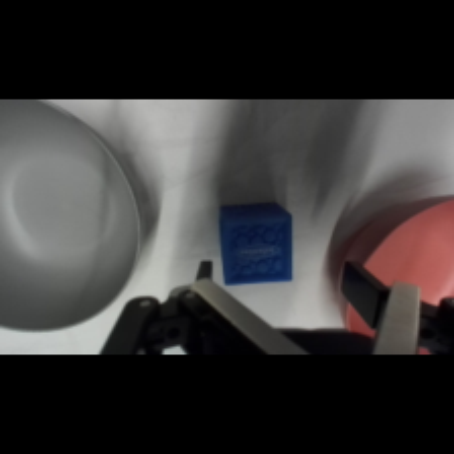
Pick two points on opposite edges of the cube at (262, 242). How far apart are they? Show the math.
Real span: about 5.5 cm
Edges: (221, 245), (291, 240)
Span in the image = sqrt((291 - 221)^2 + (245 - 240)^2) = 70 px
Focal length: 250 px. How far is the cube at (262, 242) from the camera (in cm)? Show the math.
Distance = focal length * real span / span in the image = 250 * 5.5 / 70 = 19.6 cm
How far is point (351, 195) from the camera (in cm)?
23.1
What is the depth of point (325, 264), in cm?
25.0
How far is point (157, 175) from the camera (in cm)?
22.0
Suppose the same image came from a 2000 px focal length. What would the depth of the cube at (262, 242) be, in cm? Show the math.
Distance = focal length * real span / span in the image = 2000 * 5.5 / 70 = 157.1 cm
